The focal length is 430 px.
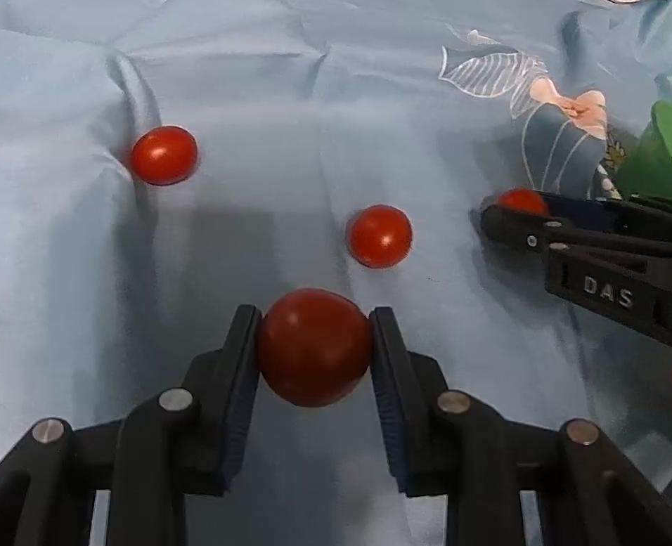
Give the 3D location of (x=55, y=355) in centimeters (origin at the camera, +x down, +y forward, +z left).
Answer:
(3.3, 12.8, 9.8)

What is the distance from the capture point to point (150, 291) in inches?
6.09

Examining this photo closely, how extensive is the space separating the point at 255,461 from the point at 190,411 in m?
0.075

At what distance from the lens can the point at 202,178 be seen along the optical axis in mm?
189

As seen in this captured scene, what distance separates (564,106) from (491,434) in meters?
0.323

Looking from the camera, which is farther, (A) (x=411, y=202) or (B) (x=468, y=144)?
(B) (x=468, y=144)

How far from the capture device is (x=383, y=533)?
0.461 ft

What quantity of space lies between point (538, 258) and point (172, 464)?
0.218 m

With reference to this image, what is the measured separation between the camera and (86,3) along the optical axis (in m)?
0.213

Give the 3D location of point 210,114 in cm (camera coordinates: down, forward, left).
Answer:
(-8.0, 20.2, 6.4)

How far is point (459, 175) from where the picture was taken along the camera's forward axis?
0.238 meters

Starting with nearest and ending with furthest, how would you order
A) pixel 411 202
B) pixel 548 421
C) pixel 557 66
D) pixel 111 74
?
pixel 111 74 → pixel 548 421 → pixel 411 202 → pixel 557 66

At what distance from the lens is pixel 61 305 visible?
0.423 feet

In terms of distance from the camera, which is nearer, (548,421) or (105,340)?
(105,340)

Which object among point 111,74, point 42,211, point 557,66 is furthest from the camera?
point 557,66

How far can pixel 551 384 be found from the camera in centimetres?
19.1

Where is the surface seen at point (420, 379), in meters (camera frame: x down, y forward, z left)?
(0.024, 0.094, -0.019)

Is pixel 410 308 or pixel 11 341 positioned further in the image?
pixel 410 308

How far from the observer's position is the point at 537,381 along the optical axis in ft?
0.622

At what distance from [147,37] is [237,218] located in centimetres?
11.4

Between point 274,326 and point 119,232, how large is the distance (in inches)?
2.72

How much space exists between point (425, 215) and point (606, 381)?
137 mm

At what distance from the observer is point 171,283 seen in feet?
0.534
